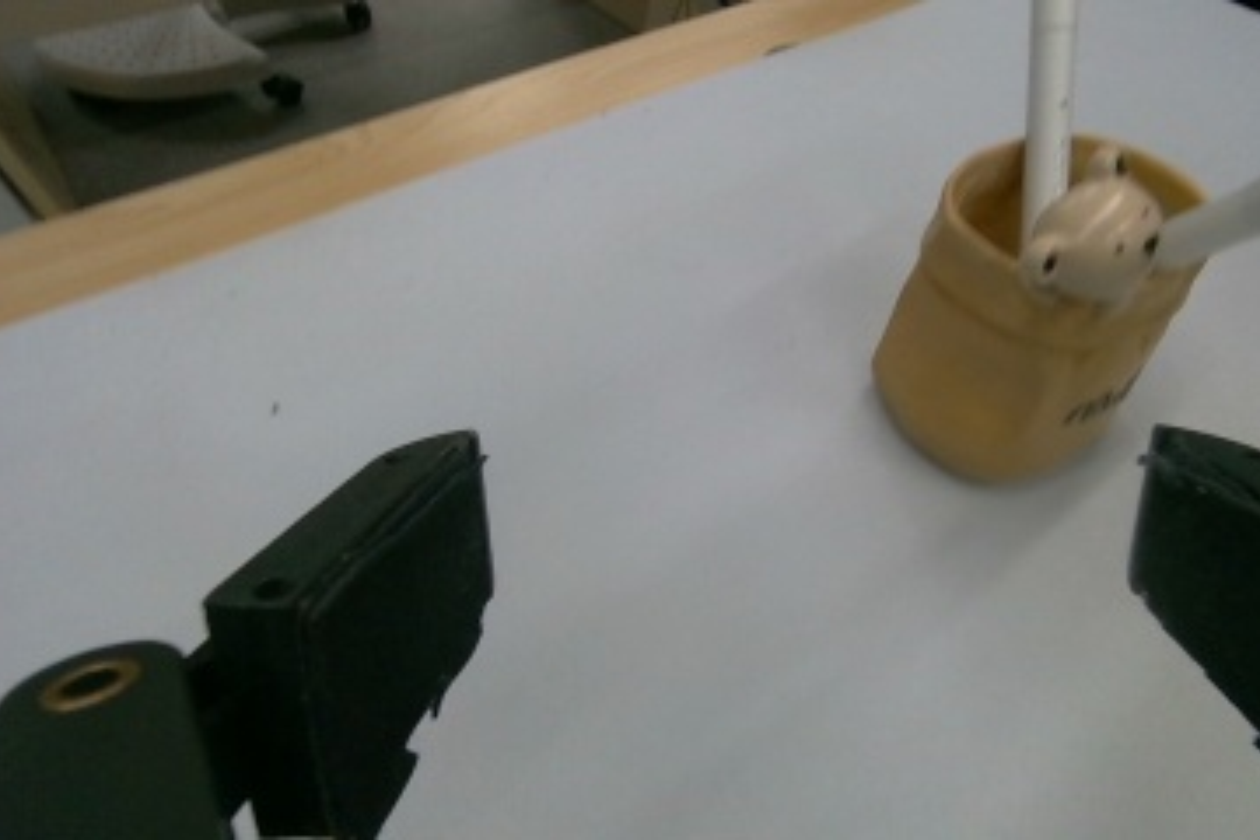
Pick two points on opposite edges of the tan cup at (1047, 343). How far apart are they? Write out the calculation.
Real size ≈ 6.9 cm
Edges: (917, 263), (1125, 392)
Apparent size = √((1125 - 917)² + (392 - 263)²) = 245 px
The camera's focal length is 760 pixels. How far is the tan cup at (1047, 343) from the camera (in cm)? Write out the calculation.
Depth = focal length · real size / apparent size = 760 · 6.9 / 245 = 21.4 cm
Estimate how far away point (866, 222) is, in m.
0.323
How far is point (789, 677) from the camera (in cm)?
19.9
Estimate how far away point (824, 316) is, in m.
0.285
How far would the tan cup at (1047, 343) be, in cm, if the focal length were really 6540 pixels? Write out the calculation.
Depth = focal length · real size / apparent size = 6540 · 6.9 / 245 = 184.2 cm
